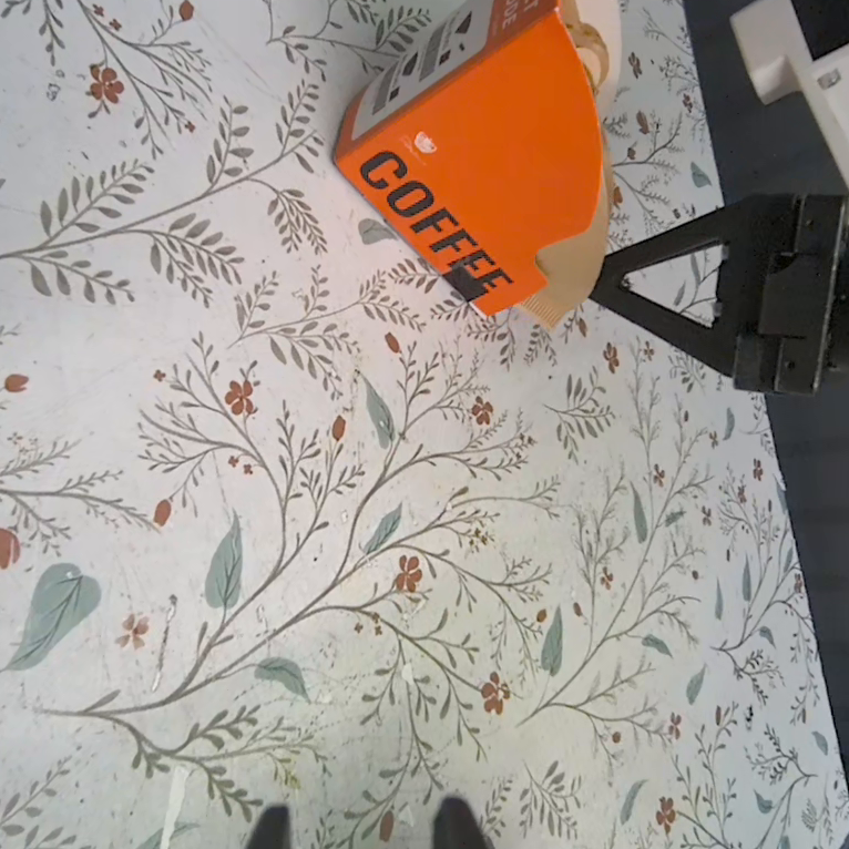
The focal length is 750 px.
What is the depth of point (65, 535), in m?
0.236
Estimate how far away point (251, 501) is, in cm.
28.1
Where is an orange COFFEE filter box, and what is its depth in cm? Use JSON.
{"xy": [468, 147], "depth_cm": 29.7}
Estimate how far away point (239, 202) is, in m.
0.295
